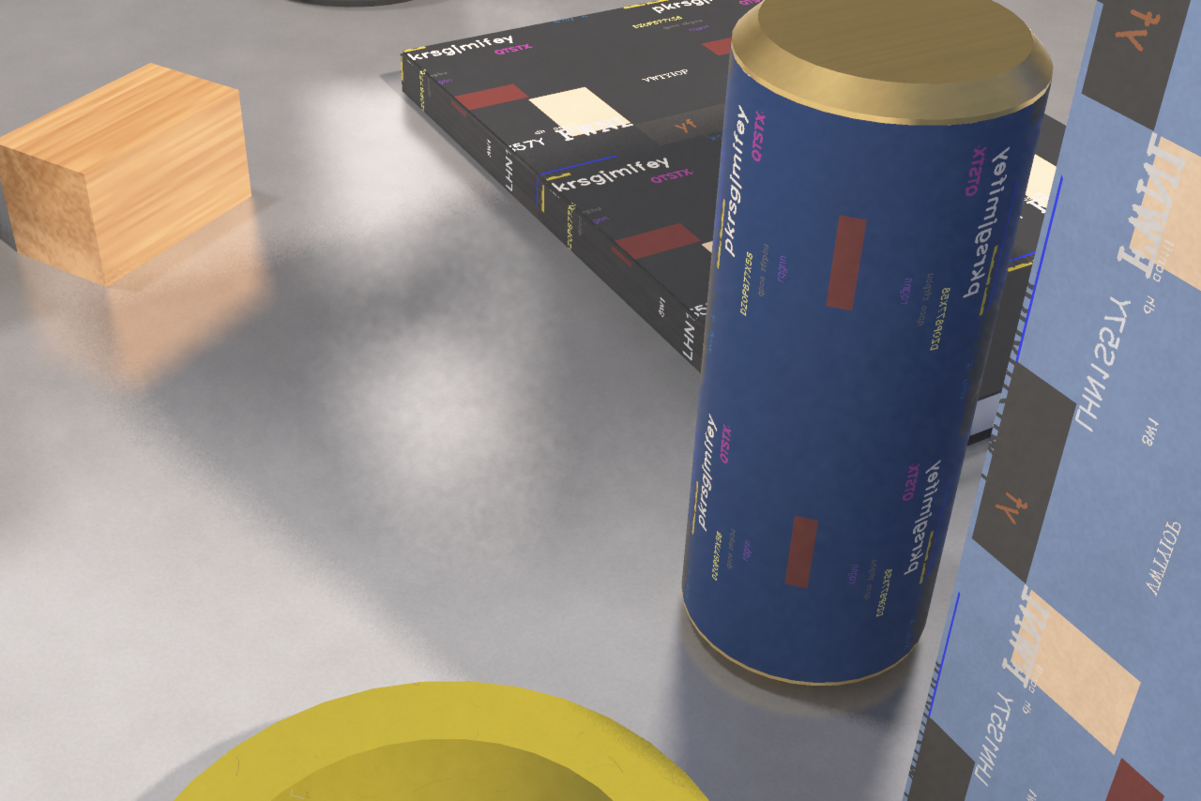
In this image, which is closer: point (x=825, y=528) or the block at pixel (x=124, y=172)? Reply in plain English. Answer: Measured from the camera, the closer of point (x=825, y=528) and the block at pixel (x=124, y=172) is point (x=825, y=528).
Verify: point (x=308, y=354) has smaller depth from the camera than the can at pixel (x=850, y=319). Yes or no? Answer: no
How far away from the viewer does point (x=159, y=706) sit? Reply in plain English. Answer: The z-distance from the camera to point (x=159, y=706) is 0.297 m.
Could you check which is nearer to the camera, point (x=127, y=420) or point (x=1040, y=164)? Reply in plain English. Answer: Of point (x=127, y=420) and point (x=1040, y=164), the one in front from the camera's view is point (x=127, y=420).
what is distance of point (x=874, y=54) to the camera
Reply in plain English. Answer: Point (x=874, y=54) sits 0.235 m from the camera.
